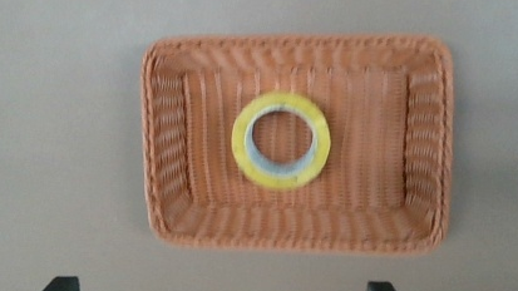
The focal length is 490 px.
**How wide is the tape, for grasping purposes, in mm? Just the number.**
114

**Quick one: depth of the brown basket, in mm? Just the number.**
608

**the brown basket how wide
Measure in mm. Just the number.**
244

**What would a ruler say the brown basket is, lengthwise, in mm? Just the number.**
344

